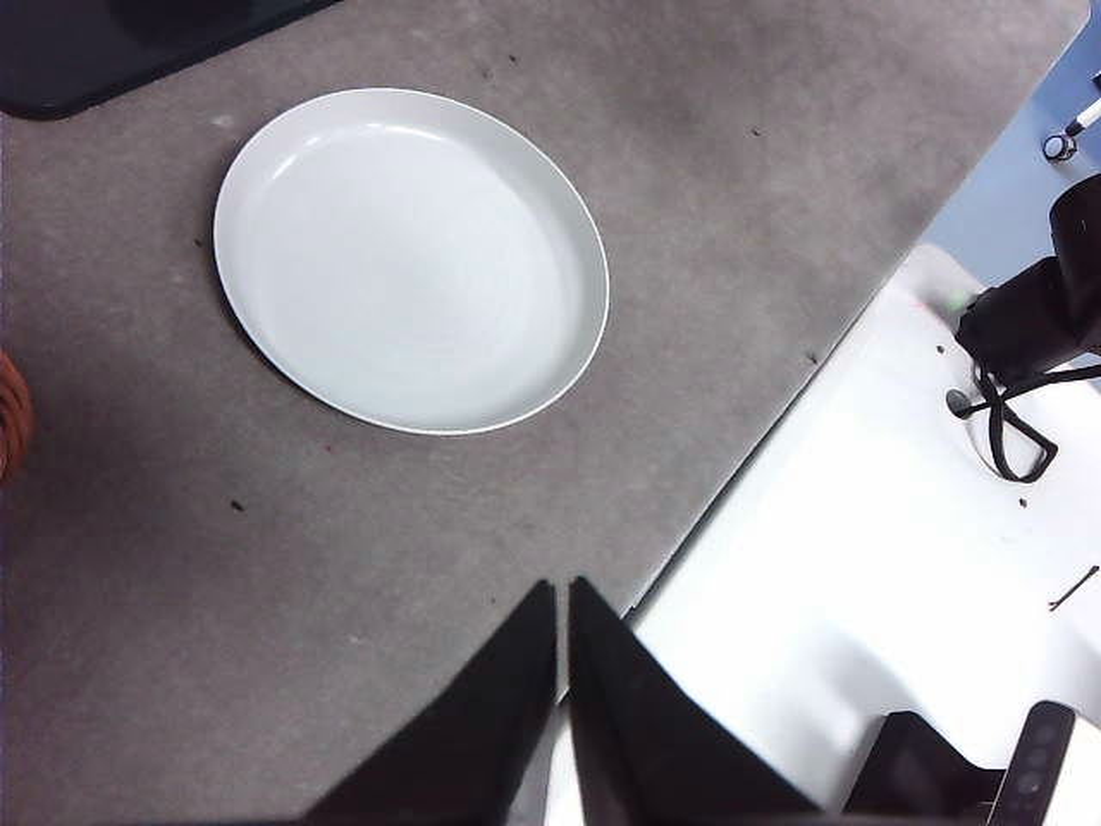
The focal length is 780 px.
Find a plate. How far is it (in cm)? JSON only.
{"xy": [410, 257], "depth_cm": 38.4}
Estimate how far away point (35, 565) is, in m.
0.28
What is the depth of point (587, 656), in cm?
9.5
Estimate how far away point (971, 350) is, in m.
0.52
